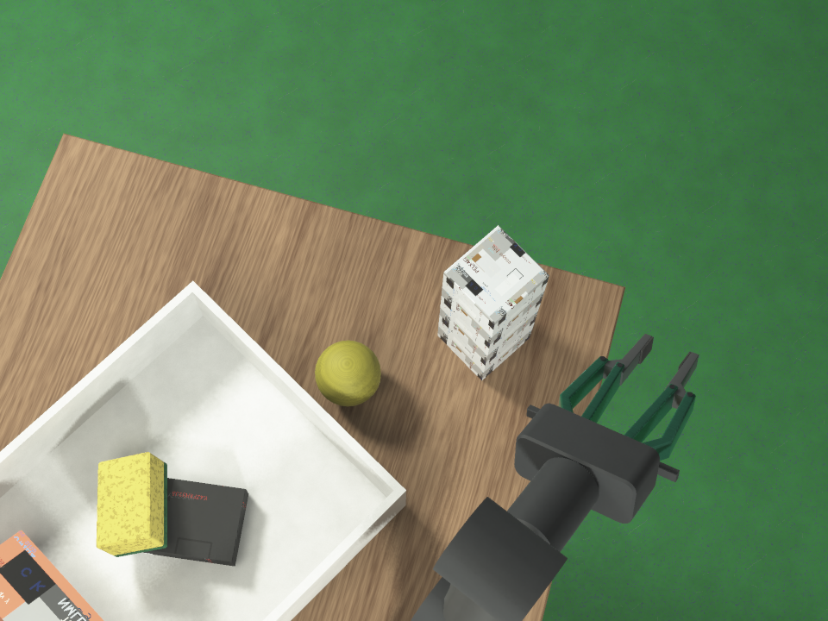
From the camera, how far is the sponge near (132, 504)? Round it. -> That's 1.2m.
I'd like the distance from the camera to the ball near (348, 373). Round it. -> 1.2m or so.
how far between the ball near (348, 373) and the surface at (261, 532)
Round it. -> Approximately 0.2m.
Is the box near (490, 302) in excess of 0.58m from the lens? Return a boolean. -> True
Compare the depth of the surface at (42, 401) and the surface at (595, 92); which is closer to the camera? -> I'd say the surface at (42, 401).
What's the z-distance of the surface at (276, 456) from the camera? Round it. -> Roughly 1.3m.
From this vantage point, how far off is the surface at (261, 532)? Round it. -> I'd estimate 1.2m.
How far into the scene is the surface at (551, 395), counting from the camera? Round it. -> Roughly 1.3m from the viewpoint.
